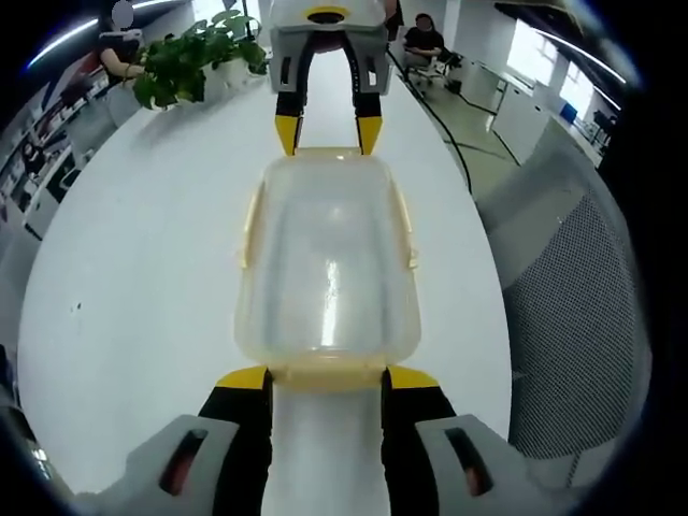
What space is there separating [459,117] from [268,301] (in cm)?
298.4

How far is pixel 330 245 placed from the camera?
0.20 m

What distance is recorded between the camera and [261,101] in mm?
413

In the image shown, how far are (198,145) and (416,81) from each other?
3577 mm

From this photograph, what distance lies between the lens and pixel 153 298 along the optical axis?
19.3cm

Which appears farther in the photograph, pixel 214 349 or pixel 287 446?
pixel 214 349

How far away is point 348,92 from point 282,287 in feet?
1.62

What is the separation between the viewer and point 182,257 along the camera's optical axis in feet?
0.72

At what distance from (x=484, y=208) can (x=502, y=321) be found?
15.9 centimetres

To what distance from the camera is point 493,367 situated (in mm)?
168

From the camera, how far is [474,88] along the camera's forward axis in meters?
2.18

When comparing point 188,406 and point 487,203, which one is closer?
point 188,406

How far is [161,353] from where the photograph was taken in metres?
0.17

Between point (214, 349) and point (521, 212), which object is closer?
point (214, 349)

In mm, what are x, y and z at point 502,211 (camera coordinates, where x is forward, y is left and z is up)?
(240, -220, 66)

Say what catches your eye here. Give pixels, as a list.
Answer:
- clear plastic food container [328,258]
- potted plant [199,59]
- grey mesh office chair [581,312]
- white table [140,278]

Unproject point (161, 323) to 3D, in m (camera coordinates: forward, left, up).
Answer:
(0.181, 0.185, -0.066)

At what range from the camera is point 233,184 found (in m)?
0.27
